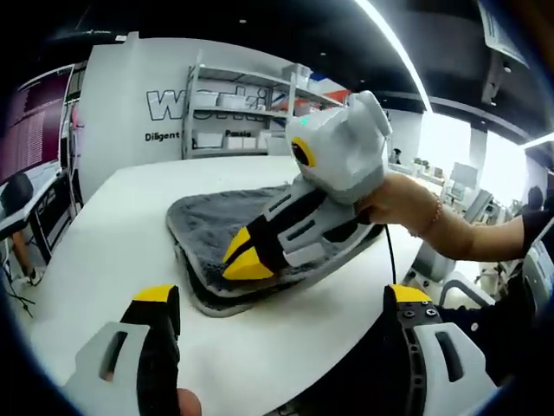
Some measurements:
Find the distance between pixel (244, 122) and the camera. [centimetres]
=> around 282.9 cm
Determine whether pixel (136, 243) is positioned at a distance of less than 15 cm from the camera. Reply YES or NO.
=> NO
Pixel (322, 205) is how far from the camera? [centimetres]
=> around 15.5 cm
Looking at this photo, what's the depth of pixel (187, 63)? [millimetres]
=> around 1819 mm
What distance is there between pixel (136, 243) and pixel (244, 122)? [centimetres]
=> around 303.6 cm
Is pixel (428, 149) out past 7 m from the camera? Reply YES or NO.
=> NO
